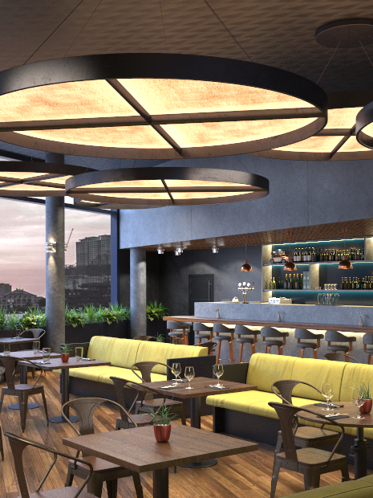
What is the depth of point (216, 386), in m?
6.894
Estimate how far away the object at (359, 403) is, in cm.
530.7
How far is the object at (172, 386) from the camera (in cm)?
690.4
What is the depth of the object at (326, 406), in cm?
582.2
